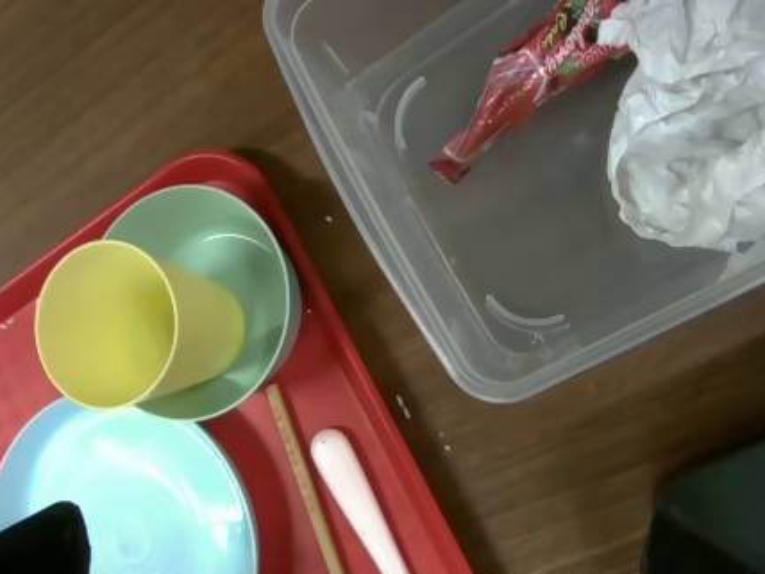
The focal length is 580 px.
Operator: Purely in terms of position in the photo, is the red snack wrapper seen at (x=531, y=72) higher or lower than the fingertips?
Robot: higher
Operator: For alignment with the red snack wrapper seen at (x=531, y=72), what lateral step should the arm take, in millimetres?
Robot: right: 79 millimetres
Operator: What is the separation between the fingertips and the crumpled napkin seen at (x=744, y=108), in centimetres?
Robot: around 26 centimetres
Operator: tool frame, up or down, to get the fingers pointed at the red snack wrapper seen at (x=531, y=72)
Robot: up
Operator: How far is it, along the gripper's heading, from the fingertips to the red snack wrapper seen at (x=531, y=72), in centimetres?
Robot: around 23 centimetres
